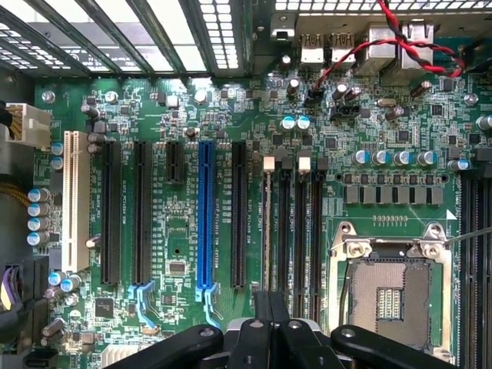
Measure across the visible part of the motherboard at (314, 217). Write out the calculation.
Physical size: about 26.4 cm
Opposite edges: (49, 222), (460, 215)
Apparent size = sqrt((460 - 49)^2 + (222 - 215)^2) = 411 px
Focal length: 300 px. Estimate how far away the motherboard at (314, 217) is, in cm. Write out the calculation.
Depth = focal length * physical size / apparent size = 300 * 26.4 / 411 = 19.3 cm
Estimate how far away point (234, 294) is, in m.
0.194
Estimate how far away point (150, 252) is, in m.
0.194
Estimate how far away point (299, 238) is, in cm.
19.1
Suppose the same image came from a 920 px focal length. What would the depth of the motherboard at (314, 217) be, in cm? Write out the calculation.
Depth = focal length * physical size / apparent size = 920 * 26.4 / 411 = 59.1 cm
